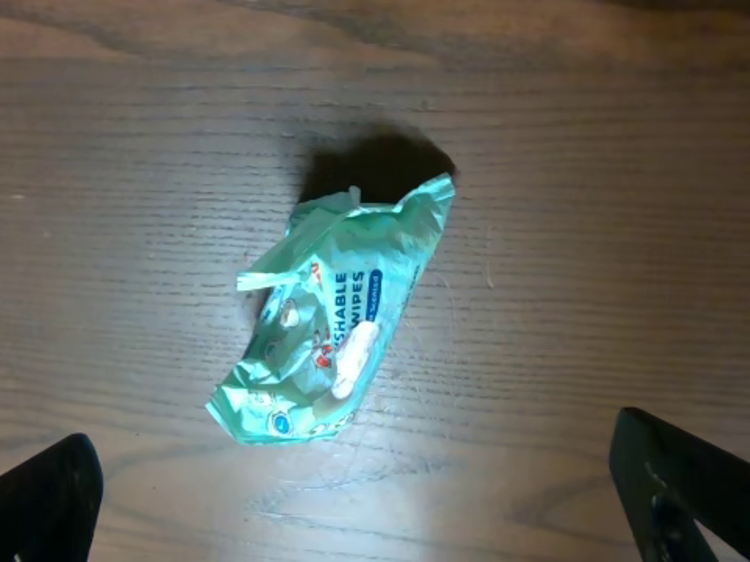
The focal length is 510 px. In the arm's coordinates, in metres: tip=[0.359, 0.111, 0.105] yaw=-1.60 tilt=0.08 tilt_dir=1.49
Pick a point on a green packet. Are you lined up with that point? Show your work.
Green packet: at (346, 264)
Where the gripper would land: (358, 299)
Gap right in the picture ~ -0.004 m
Gap up in the picture ~ 0.011 m
Picture right, in the arm's axes = (cos(yaw), sin(yaw)) = (cos(-1.60), sin(-1.60)) = (-0.029, -1.000)
Picture up, in the arm's axes = (-sin(yaw), cos(yaw)) = (1.000, -0.029)
Move = gap right * picture right + gap up * picture up = -0.004 * (-0.029, -1.000) + 0.011 * (1.000, -0.029) = (0.011, 0.004) m
New position = tip + move = (0.359, 0.111) + (0.011, 0.004) = (0.370, 0.115) m
Length of the move = sqrt(0.011**2 + 0.004**2) = 0.012 m
Lined up (within 0.02 m)? 0.012 < 0.02, so yes
